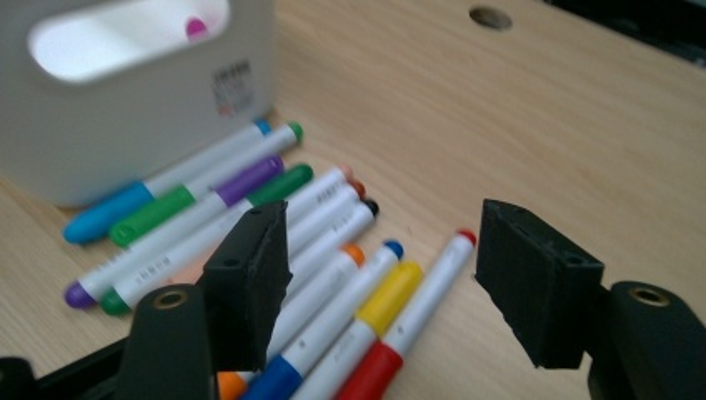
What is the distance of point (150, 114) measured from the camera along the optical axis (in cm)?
18.8

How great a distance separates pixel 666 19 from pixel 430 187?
221.3 cm

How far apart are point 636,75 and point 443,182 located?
0.271 m

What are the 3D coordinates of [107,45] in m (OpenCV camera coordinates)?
(-0.202, -0.127, 0.296)

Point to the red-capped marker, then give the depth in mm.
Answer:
(417,307), 192 mm

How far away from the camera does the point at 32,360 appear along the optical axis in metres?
0.170

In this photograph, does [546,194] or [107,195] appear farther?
[546,194]

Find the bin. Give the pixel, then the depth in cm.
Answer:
(125, 107), 17.6 cm

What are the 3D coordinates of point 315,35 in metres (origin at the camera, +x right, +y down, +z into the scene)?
(-0.035, -0.155, 0.341)

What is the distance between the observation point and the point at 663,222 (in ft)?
0.853

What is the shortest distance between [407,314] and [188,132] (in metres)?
0.163

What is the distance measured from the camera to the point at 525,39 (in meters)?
0.380

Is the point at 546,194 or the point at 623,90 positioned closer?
the point at 546,194

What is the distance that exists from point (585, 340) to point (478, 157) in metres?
0.218

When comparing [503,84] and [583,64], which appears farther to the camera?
[583,64]

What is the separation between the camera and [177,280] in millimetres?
184

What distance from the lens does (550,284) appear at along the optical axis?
0.071m

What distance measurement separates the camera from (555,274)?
0.070m

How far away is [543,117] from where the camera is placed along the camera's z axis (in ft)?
1.020
